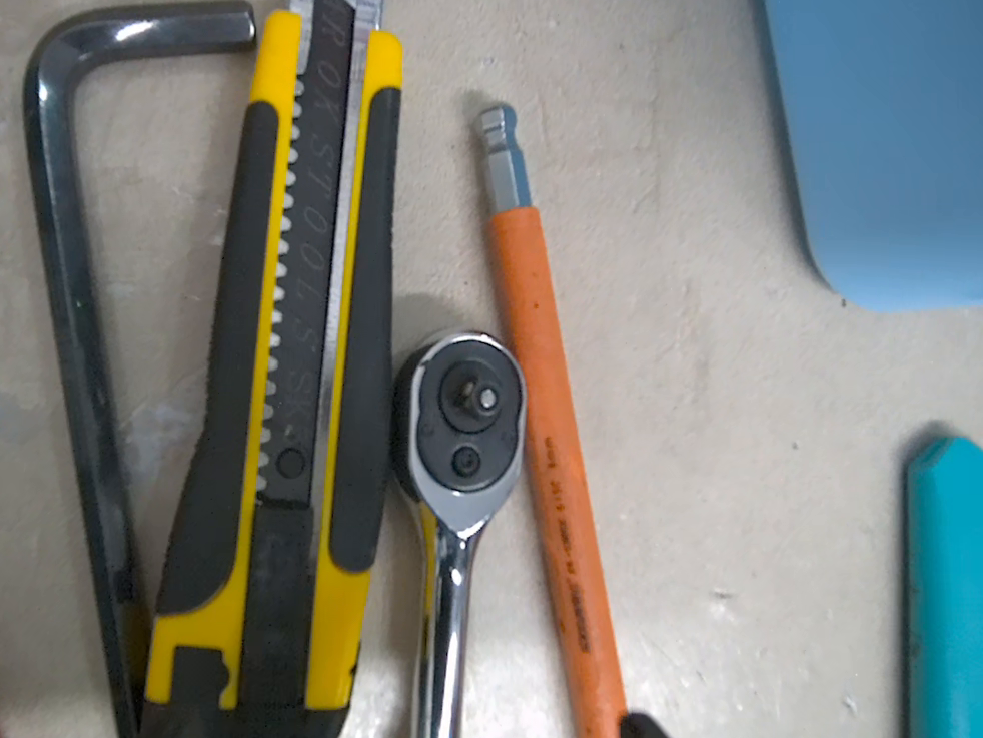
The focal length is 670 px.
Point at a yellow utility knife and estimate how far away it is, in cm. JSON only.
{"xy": [276, 525], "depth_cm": 12.2}
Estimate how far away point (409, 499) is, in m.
0.135
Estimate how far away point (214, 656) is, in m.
0.119
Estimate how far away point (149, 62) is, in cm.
13.6
